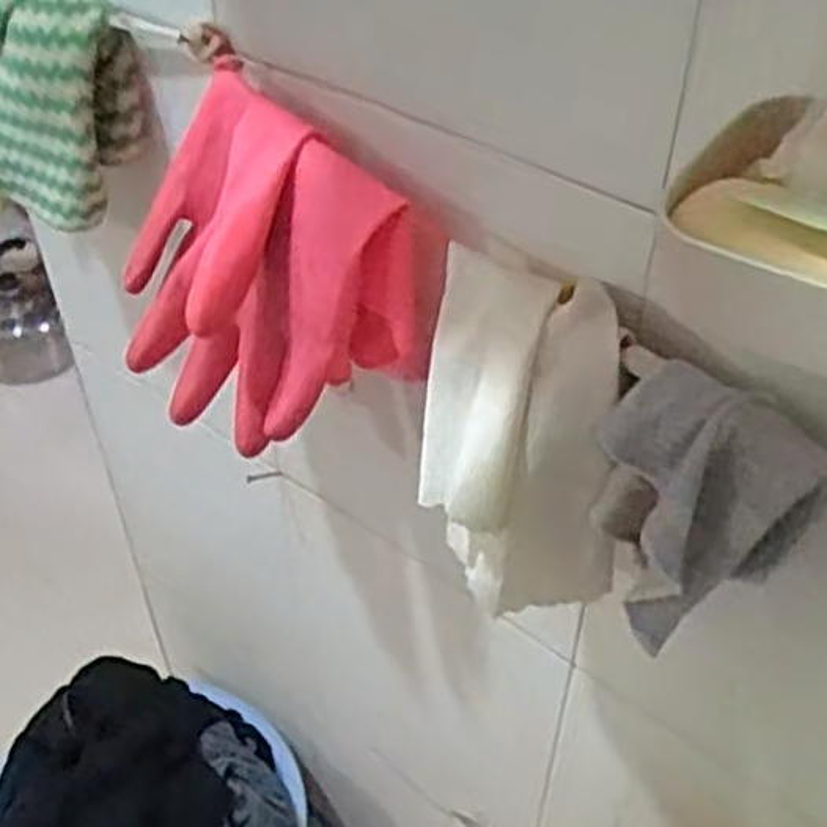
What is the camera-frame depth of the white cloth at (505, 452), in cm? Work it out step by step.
Edge pixels: (522, 271), (515, 612)
True span across the line of sight ≈ 15.2 cm
Span in pixels = √((522 - 515)² + (612 - 271)²) = 341 px
Focal length ≈ 1050 px
Depth = focal length · true span / span in pixels = 1050 · 15.2 / 341 = 46.8 cm
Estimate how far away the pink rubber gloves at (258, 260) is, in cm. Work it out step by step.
Edge pixels: (241, 74), (241, 454)
True span across the line of sight ≈ 19.5 cm
Span in pixels = 454 - 74 = 380 px
Depth = focal length · true span / span in pixels = 1050 · 19.5 / 380 = 53.9 cm
